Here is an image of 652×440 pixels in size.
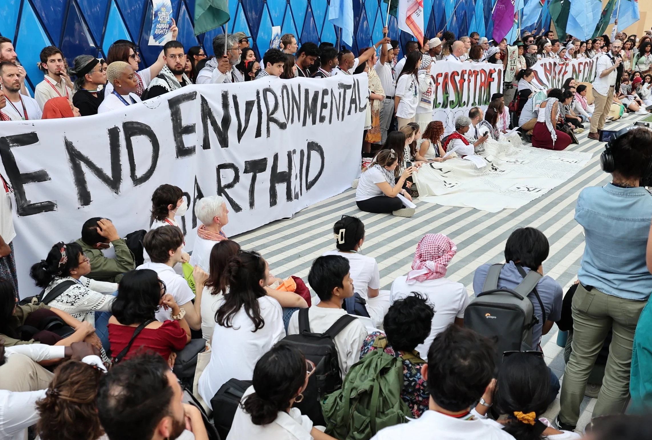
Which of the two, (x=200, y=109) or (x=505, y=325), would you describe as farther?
(x=200, y=109)

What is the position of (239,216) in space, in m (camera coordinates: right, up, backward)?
(-0.94, 0.03, -6.19)

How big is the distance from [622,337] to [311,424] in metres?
1.77

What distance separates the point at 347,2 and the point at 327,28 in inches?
120

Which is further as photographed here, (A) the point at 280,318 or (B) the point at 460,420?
(A) the point at 280,318

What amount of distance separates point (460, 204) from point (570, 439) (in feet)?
17.5

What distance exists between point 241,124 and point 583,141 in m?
8.11

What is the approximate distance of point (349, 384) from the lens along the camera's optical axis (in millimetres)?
2597

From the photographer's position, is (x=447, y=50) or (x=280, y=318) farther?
(x=447, y=50)

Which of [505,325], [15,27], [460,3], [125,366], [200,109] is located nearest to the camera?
[125,366]

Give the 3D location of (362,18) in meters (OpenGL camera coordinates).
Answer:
(0.78, 4.34, -12.76)

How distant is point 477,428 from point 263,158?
4.86 meters

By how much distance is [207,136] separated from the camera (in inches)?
220

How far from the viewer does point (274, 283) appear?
449 cm

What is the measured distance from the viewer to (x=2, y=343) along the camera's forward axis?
2613 millimetres

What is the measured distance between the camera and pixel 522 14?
16.5 m

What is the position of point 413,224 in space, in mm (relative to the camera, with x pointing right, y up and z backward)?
(1040, -61, -6878)

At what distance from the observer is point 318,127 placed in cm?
713

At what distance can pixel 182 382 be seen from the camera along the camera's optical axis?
3.10 metres

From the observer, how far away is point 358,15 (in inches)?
498

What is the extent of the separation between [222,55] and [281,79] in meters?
1.21

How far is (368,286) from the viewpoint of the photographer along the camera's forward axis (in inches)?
153

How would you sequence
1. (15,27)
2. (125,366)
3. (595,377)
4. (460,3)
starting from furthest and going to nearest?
(460,3), (15,27), (595,377), (125,366)
